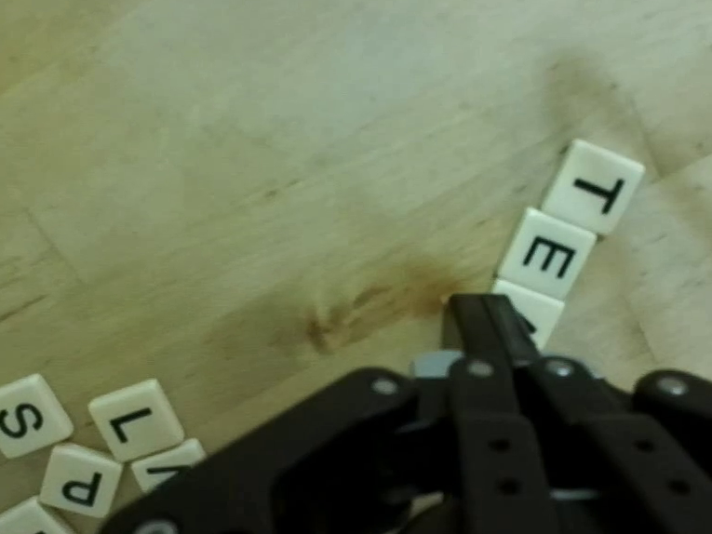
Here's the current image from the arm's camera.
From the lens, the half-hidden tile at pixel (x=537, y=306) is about 17.3 cm away.
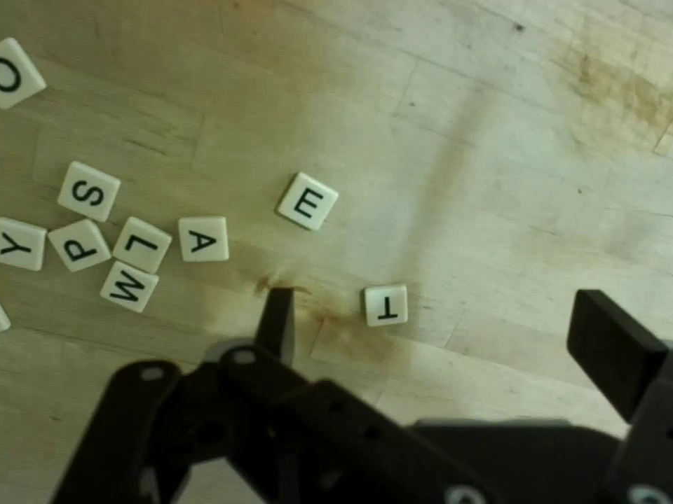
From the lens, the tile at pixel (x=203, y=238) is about 21.1 cm away.
